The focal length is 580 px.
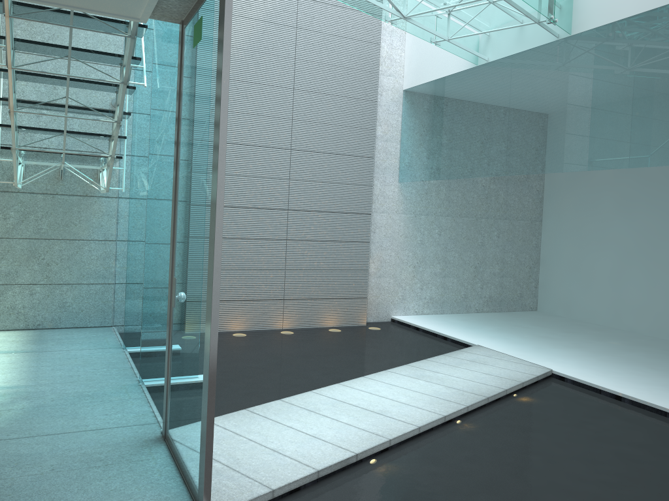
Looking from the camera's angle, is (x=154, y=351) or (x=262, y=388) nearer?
(x=154, y=351)

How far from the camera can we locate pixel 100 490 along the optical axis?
7.53 ft

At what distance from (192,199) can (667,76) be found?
10.6ft

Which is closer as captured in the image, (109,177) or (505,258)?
(109,177)

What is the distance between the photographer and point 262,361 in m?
4.65

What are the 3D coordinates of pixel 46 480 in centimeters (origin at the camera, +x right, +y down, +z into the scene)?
(-118, 102, 236)

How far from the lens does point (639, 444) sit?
3.24m

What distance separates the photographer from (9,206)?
5.02 m

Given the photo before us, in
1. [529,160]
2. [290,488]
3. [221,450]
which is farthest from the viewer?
[529,160]

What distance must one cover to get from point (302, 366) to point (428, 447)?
5.52ft

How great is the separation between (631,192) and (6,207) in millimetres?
6421

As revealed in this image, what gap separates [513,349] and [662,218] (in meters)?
2.47

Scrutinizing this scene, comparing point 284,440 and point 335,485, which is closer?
point 335,485

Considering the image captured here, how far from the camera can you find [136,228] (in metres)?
4.10

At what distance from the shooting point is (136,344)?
12.9 ft

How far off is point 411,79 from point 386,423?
14.5ft

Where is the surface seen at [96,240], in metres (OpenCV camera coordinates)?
(-2.20, 0.09, 5.35)

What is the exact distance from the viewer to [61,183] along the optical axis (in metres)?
5.19

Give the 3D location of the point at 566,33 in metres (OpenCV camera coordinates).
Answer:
(1.84, -1.56, 4.59)

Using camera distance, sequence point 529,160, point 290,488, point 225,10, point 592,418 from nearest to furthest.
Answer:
point 225,10
point 290,488
point 592,418
point 529,160

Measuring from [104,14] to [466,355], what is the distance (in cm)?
378

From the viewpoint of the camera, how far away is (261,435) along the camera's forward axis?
2.95 meters

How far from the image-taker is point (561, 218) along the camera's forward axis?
748cm
